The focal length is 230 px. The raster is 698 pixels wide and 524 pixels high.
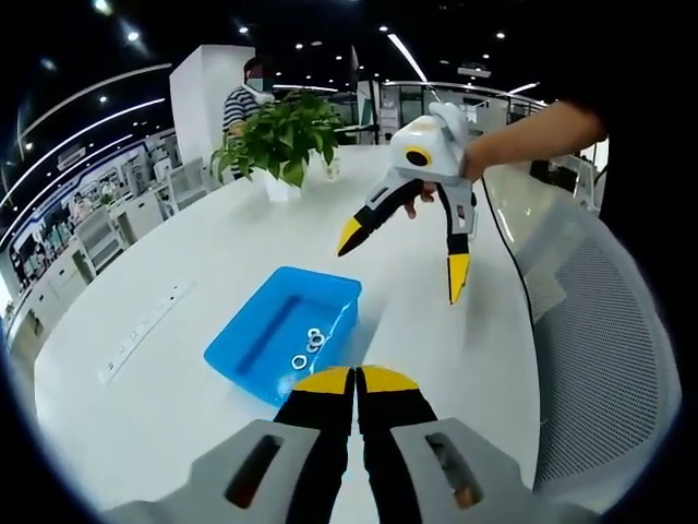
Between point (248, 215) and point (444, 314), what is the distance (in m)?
0.592

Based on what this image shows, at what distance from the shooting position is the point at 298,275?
0.305 metres

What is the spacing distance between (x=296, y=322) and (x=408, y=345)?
0.147m

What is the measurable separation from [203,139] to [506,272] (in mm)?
3371

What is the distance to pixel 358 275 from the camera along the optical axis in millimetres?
368

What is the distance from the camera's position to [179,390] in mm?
198

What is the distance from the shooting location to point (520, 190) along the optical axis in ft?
10.443

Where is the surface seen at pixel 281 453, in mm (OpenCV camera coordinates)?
(-19, 50, 43)

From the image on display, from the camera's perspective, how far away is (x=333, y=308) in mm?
308

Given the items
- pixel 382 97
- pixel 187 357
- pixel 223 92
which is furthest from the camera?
pixel 382 97

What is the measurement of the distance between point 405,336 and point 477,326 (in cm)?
9.8

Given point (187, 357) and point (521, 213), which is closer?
point (187, 357)

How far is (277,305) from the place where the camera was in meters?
0.303

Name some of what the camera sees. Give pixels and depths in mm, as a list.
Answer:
- container (263, 329): 277 mm

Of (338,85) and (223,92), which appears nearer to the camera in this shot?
(223,92)

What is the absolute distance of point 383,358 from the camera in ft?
0.800

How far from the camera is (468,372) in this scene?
0.700 ft

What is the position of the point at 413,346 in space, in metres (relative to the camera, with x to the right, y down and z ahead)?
(0.070, 0.098, 0.254)
